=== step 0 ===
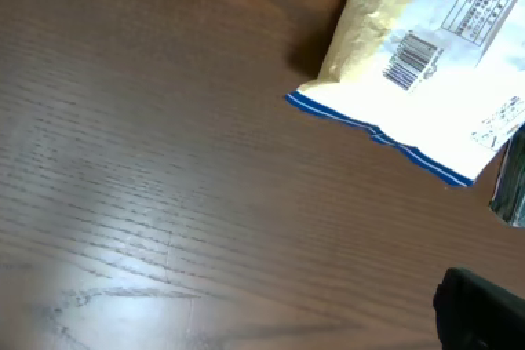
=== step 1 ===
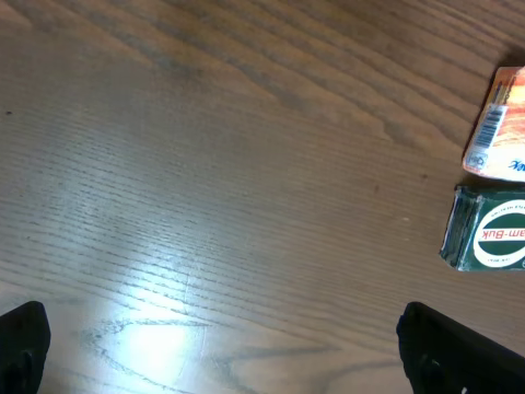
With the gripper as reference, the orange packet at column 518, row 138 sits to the right.
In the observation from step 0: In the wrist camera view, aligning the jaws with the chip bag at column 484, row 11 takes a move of 0.127 m to the right and 0.033 m up.
